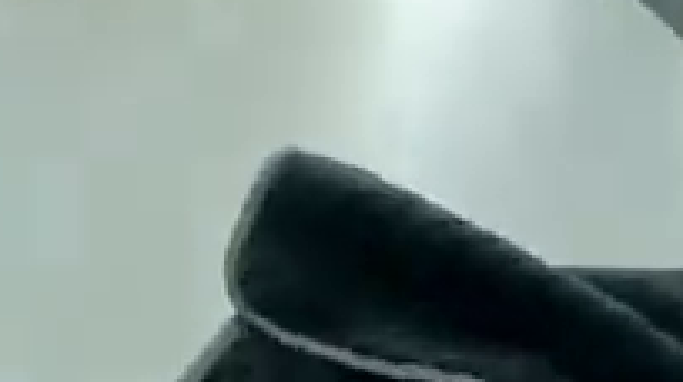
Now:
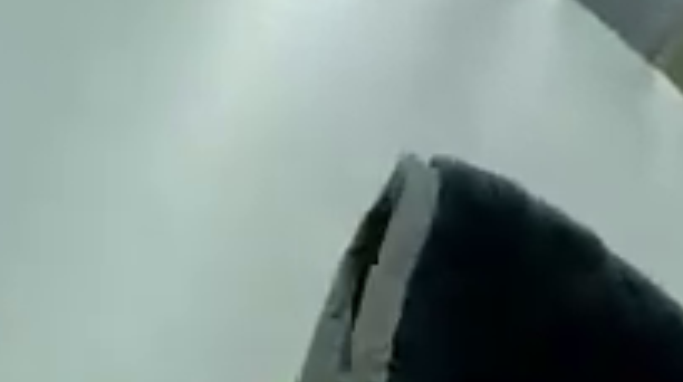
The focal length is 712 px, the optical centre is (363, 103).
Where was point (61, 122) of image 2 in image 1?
[163, 174]
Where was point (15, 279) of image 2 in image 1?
[137, 244]
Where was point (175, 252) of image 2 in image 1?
[222, 223]
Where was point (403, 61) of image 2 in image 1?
[411, 91]
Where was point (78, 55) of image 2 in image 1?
[173, 137]
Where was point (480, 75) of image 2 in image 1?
[478, 86]
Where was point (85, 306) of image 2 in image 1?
[172, 249]
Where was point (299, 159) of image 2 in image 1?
hidden
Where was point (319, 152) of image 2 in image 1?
hidden
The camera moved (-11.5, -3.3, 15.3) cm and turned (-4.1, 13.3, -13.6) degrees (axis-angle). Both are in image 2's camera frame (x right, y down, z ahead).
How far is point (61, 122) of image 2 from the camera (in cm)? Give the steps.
In image 1: (163, 174)
Lens distortion: too large to triangulate
Depth ~ 23.2 cm
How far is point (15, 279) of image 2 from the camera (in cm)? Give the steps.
In image 1: (137, 244)
Lens distortion: too large to triangulate
Depth ~ 15.6 cm
